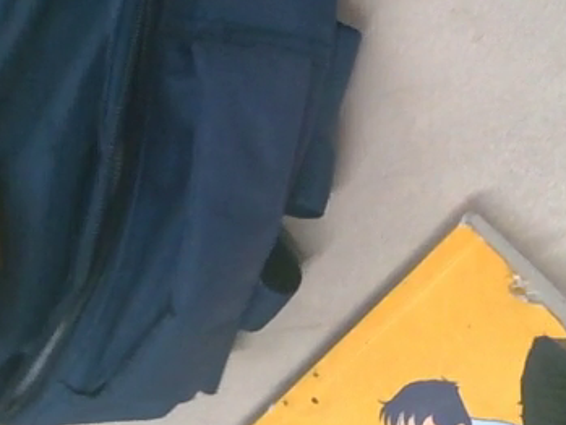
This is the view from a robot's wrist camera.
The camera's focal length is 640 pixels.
the spot at pixel (399,248) camera depth (inches): 10
more distant of the spot at pixel (427,4) / the spot at pixel (357,420): spot at pixel (357,420)
camera-to-spot at pixel (403,297) distance (inches): 10
range to the spot at pixel (461,416) (inches): 9
